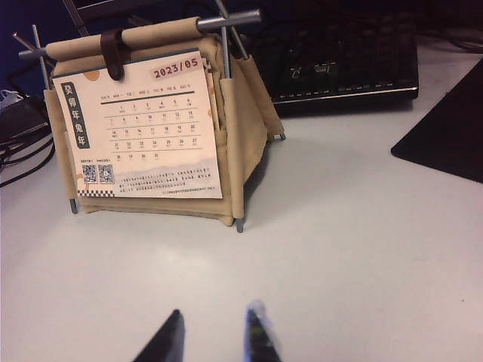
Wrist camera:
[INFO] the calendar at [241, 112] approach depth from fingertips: 20 centimetres
